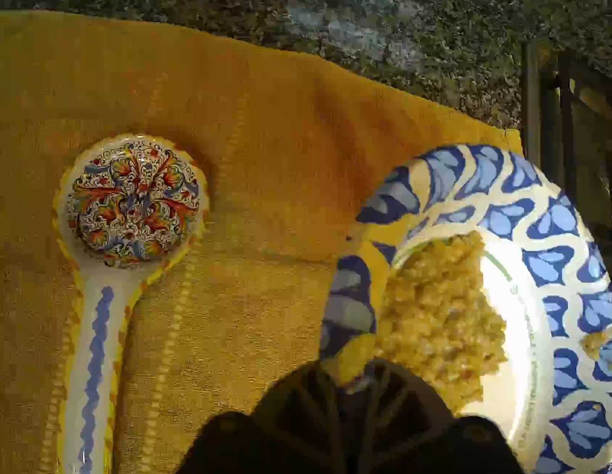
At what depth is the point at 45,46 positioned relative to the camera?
30.5cm

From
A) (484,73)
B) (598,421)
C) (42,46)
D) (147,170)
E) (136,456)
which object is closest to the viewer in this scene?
(598,421)

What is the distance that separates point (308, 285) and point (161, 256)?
10.6 cm

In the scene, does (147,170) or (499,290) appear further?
(147,170)

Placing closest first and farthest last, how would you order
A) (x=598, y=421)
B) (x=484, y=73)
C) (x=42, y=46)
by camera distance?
1. (x=598, y=421)
2. (x=42, y=46)
3. (x=484, y=73)

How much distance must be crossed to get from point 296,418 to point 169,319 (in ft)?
0.637

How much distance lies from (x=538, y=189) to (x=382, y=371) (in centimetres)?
12.5

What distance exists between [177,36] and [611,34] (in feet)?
1.767

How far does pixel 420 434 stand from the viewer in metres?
0.073

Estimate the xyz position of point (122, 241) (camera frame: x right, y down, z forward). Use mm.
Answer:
(-131, 3, 256)

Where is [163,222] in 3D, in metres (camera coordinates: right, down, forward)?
(-0.104, -0.011, 0.264)

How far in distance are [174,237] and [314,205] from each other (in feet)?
0.357

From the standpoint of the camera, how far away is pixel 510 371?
0.571 ft

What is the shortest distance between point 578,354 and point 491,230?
0.087 m

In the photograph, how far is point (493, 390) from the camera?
167 millimetres

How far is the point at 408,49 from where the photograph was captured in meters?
0.369

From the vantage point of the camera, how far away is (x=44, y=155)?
27.5 centimetres

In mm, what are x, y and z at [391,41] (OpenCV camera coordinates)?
(89, -212, 369)

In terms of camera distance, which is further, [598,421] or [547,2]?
[547,2]

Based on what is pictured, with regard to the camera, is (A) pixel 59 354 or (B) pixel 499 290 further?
(A) pixel 59 354

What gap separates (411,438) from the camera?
0.073 m

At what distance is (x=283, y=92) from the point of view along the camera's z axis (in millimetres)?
321

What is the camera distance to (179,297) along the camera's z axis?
0.258 metres
